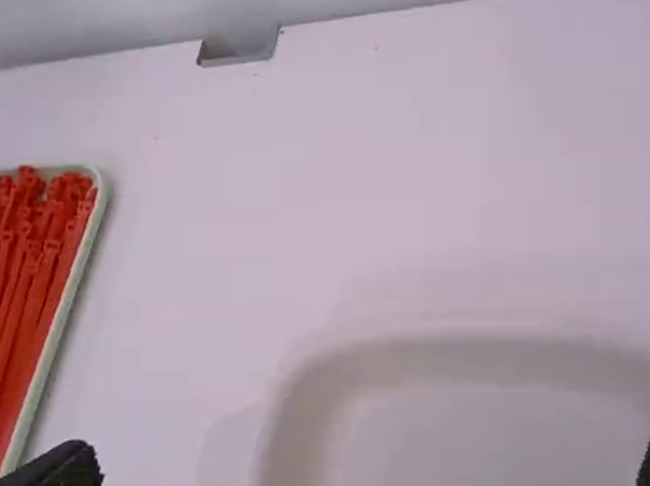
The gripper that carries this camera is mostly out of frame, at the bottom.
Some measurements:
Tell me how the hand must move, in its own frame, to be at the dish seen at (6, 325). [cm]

left 22.7, down 12.1 and forward 23.1

